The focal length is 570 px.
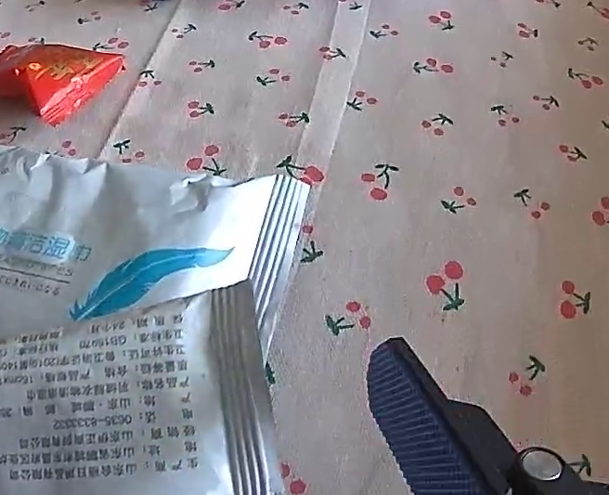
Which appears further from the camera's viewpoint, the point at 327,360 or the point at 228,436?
the point at 327,360

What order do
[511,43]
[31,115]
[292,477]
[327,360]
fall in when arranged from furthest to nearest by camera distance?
[511,43] > [31,115] > [327,360] > [292,477]

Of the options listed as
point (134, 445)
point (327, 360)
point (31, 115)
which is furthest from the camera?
point (31, 115)

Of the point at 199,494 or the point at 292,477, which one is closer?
the point at 199,494

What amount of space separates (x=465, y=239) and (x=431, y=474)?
4.34 inches

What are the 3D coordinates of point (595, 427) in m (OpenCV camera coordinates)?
(0.090, 0.054, 0.150)

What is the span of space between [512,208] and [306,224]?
7.5 cm

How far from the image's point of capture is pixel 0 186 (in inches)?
6.91

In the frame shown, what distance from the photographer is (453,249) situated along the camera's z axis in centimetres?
18.6

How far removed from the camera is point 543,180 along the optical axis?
204 mm

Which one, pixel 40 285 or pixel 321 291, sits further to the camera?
pixel 321 291

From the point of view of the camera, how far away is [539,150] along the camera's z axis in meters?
0.213

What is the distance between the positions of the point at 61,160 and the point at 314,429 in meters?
0.122

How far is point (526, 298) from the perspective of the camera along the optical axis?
17.5 centimetres

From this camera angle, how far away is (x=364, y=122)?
22.2cm

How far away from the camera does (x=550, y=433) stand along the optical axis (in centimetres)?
15.0

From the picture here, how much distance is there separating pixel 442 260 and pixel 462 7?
6.20 inches

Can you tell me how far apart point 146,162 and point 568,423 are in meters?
0.174

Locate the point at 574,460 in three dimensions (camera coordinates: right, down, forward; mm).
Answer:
(81, 61, 145)

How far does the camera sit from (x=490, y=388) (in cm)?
15.9

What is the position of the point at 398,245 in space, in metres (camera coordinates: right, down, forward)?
(0.031, 0.000, 0.187)

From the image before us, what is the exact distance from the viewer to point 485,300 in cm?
17.5

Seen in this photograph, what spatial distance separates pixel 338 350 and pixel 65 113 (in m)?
0.140
